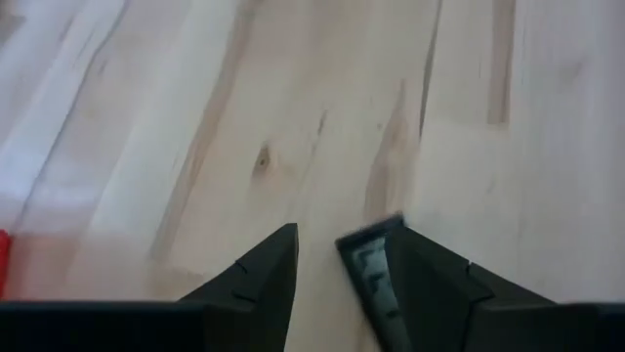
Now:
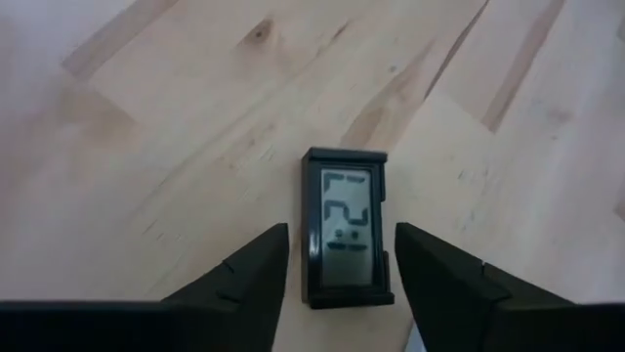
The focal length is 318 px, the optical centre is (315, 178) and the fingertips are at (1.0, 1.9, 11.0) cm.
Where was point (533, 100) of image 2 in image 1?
[534, 70]
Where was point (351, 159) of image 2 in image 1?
[373, 233]
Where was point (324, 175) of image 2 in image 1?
[358, 256]
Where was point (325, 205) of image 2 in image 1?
[369, 281]
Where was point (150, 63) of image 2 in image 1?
[199, 226]
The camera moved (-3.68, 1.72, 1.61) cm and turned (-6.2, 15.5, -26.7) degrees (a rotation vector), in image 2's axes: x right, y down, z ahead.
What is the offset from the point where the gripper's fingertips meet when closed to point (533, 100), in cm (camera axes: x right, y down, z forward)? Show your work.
In image 1: (534, 70)
Lens distortion: small
Without the rotation = (534, 70) rotated by (6.2, -15.5, 26.7) degrees = (459, 130)
Shift in x = 459 - 533 = -74 px
Pixels from centre = 459 - 315 = 144 px
Depth = (focal length * move right - pixels from centre * move ahead) / shift = (318 * (-3.68) - 144 * 1.61) / (-74) = (-1170.24 - 231.84) / (-74) = -1402.08 / (-74) = 18.9 cm
Right of the camera ~ 13.2 cm
Down from the camera ~ -4.7 cm
Offset = (right, down, depth) - fingertips = (13.2, -4.7, 18.9) - (1.0, 1.9, 11.0) = (12.2, -6.6, 7.9) cm
Would the fingertips close on that exact spot? no
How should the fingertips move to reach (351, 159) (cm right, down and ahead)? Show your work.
In image 1: (373, 233)
Lens distortion: small
Without the rotation = (373, 233) rotated by (6.2, -15.5, 26.7) degrees = (267, 199)
Shift in x = 267 - 351 = -84 px
Pixels from centre = 267 - 315 = -48 px
Depth = (focal length * move right - pixels from centre * move ahead) / shift = (318 * (-3.68) - (-48) * 1.61) / (-84) = (-1170.24 - (-77.28)) / (-84) = -1092.96 / (-84) = 13.0 cm
Right of the camera = (x - centre x) * depth / focal length = (351 - 315) * 13.0 / 318 = 1.5 cm
Down from the camera = (y - centre y) * depth / focal length = (159 - 178) * 13.0 / 318 = -0.8 cm
Offset = (right, down, depth) - fingertips = (1.5, -0.8, 13.0) - (1.0, 1.9, 11.0) = (0.5, -2.7, 2.0) cm
Would the fingertips close on that exact spot? no
